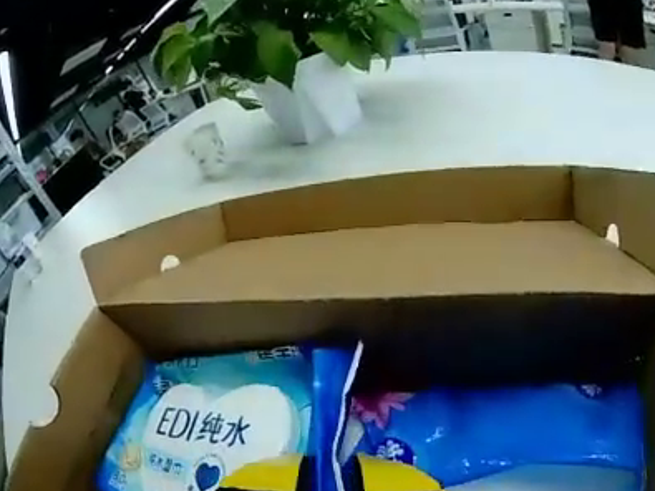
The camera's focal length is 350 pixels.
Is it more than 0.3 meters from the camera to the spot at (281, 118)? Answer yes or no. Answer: Yes
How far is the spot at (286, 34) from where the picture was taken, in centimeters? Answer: 34.6 centimeters
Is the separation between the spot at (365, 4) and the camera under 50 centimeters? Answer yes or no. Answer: Yes
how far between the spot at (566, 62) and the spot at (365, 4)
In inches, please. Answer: 21.2 inches
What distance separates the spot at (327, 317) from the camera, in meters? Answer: 0.135 meters
